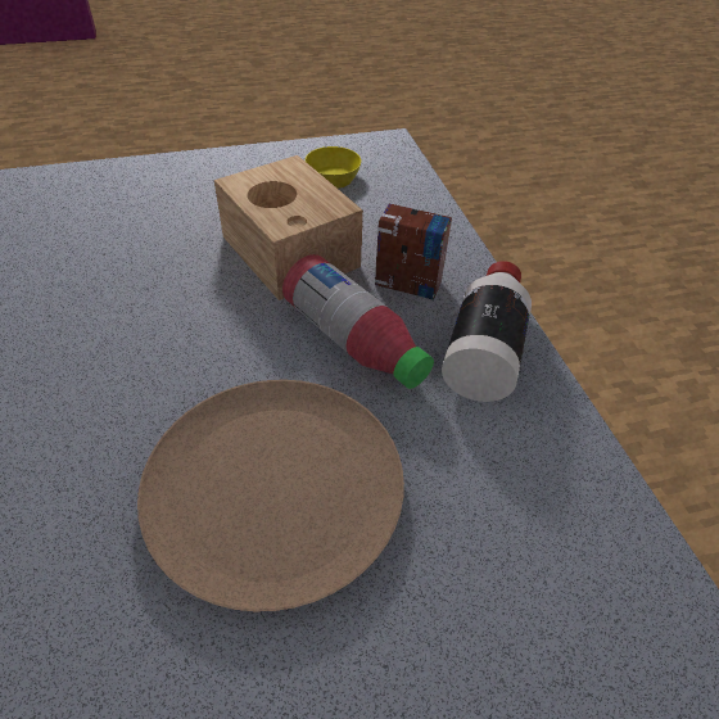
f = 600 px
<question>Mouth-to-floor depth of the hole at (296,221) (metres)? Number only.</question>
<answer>0.004</answer>
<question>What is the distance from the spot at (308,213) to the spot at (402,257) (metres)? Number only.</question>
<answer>0.091</answer>
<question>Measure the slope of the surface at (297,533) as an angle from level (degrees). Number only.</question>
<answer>0</answer>
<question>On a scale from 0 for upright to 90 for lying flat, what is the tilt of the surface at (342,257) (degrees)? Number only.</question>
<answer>0</answer>
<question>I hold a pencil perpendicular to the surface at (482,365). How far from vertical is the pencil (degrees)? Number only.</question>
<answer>90</answer>
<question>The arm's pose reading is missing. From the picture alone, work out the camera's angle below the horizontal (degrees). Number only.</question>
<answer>47</answer>
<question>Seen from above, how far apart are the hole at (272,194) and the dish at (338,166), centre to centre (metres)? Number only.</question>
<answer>0.149</answer>
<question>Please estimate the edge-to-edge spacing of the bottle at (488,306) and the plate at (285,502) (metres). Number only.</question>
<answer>0.064</answer>
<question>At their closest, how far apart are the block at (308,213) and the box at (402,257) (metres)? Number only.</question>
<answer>0.021</answer>
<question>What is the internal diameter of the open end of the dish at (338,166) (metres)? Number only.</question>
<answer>0.061</answer>
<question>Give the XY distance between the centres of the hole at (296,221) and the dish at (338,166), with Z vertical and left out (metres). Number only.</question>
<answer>0.183</answer>
